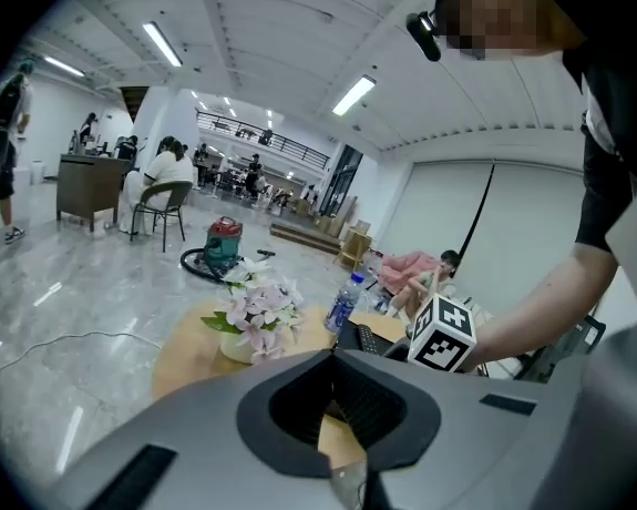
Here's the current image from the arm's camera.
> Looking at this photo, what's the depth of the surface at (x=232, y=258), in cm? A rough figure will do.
About 153 cm.
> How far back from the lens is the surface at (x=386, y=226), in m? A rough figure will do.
About 3.42 m.
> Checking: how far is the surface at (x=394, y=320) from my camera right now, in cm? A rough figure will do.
About 75 cm.
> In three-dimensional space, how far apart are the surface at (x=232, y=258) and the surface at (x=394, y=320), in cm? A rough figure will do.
About 147 cm.
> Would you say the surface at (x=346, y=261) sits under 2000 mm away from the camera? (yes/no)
No.
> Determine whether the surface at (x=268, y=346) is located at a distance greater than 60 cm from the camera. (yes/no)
No.
